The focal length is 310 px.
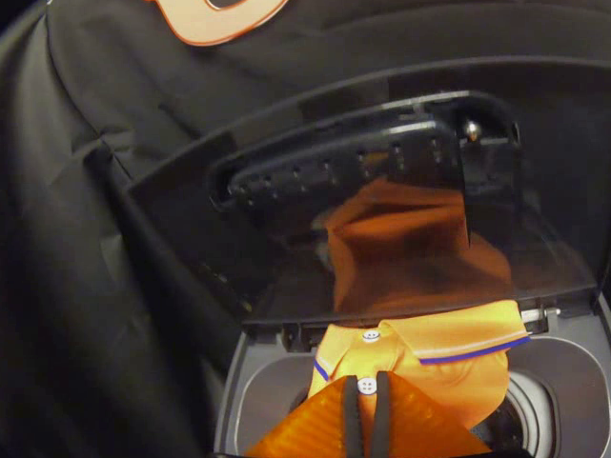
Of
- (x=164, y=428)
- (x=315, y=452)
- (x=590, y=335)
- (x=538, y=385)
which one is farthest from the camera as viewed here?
(x=164, y=428)

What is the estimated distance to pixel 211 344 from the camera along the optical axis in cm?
76.0

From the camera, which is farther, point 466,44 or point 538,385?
point 466,44

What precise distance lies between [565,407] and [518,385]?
0.239 ft

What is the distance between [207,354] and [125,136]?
0.659m

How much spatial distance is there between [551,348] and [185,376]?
29.37 inches

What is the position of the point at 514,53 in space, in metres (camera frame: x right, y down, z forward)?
(0.312, -0.345, 0.329)

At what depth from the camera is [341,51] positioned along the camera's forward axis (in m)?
0.427

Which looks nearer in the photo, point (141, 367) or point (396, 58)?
point (396, 58)

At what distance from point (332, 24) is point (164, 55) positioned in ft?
1.177

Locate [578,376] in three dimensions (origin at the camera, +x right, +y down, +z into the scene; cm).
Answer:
(23.5, 15.2, 15.7)

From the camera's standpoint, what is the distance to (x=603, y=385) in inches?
4.77

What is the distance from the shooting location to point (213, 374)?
0.727m

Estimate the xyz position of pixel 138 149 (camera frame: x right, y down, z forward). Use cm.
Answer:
(-37.6, -20.0, 57.9)

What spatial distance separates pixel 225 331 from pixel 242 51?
76.8 cm

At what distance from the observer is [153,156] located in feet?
1.984

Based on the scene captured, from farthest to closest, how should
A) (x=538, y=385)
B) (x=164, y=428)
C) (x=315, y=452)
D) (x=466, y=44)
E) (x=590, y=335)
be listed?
(x=164, y=428), (x=466, y=44), (x=538, y=385), (x=590, y=335), (x=315, y=452)

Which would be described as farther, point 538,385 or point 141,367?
point 141,367

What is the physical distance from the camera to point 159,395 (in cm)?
55.2

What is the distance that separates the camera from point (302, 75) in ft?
1.564

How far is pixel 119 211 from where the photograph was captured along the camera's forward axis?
0.584 m

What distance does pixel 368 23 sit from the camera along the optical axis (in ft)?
1.236

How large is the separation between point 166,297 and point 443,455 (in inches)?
29.05
